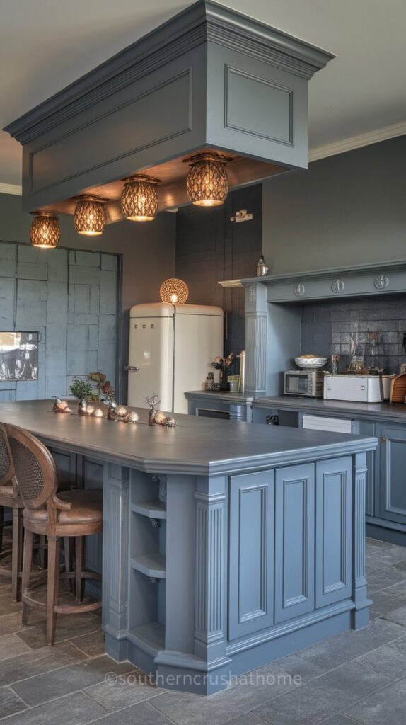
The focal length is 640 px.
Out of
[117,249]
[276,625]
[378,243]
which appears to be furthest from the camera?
[117,249]

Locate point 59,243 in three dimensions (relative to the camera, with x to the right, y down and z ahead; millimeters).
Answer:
(-1537, -1279, 6820)

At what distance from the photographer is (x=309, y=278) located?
211 inches

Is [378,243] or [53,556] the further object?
[378,243]

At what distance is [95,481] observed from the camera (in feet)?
11.7

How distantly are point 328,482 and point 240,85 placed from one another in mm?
1933

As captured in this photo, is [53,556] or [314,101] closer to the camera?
[53,556]

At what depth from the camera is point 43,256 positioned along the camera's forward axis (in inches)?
269

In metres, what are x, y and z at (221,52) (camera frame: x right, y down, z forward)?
(0.08, -1.46, 2.99)

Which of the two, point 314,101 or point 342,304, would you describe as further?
point 342,304

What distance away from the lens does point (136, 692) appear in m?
2.51

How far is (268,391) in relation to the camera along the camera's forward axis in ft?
19.2

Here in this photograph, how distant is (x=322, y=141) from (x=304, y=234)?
816 mm

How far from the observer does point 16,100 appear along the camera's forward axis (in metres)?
4.21

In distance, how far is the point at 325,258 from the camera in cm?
548

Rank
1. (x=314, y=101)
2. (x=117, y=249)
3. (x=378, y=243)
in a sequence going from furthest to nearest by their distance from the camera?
1. (x=117, y=249)
2. (x=378, y=243)
3. (x=314, y=101)

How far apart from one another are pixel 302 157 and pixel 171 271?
4.64 metres

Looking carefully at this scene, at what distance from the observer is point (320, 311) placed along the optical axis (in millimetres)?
5922

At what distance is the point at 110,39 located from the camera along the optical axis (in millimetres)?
3363

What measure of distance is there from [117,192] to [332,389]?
8.17 feet

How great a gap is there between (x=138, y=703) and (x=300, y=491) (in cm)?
110

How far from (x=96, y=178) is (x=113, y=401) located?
55.9 inches

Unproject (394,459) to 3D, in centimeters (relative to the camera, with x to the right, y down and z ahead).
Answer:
(136, 69, 452)
